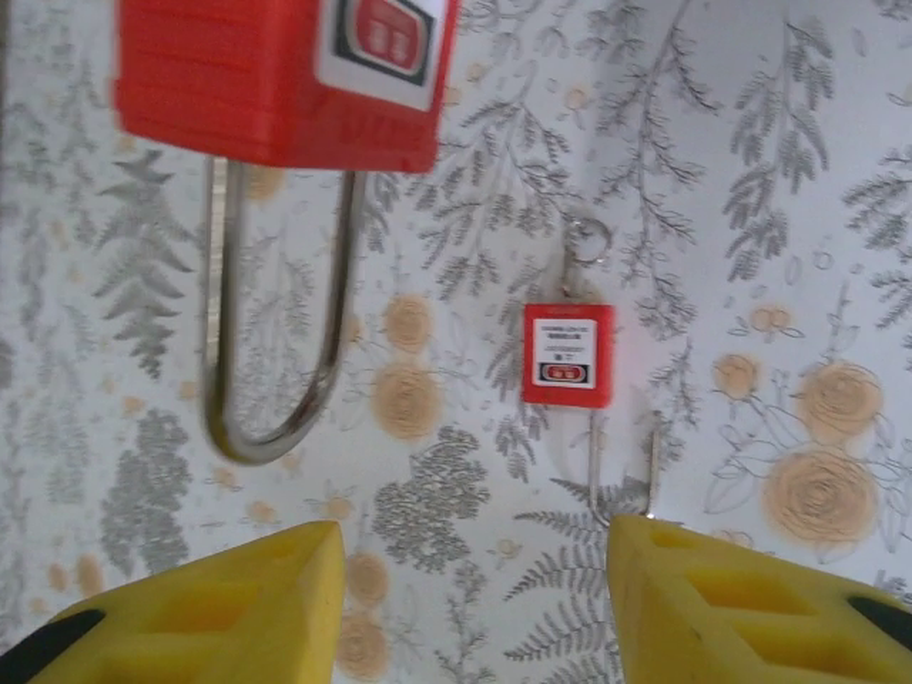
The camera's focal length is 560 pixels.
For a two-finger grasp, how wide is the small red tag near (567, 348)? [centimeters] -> 3.8 centimeters.
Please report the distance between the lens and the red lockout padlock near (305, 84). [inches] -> 2.0 inches.
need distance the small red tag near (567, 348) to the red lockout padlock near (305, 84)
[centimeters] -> 20.5 centimeters.
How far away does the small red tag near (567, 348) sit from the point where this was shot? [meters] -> 0.244 meters.
